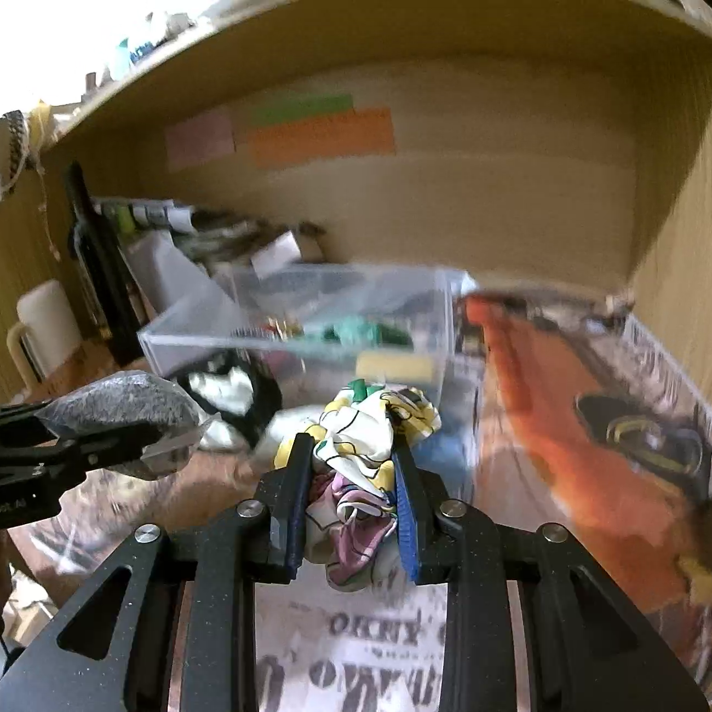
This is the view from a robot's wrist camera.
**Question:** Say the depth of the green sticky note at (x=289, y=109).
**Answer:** ~35.7 cm

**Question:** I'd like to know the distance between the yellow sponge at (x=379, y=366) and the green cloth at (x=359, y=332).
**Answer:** ~6.5 cm

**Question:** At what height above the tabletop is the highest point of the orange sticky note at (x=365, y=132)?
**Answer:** ~25.3 cm

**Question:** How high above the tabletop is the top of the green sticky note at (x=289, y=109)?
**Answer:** ~29.5 cm

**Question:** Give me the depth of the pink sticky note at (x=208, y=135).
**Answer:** ~40.5 cm

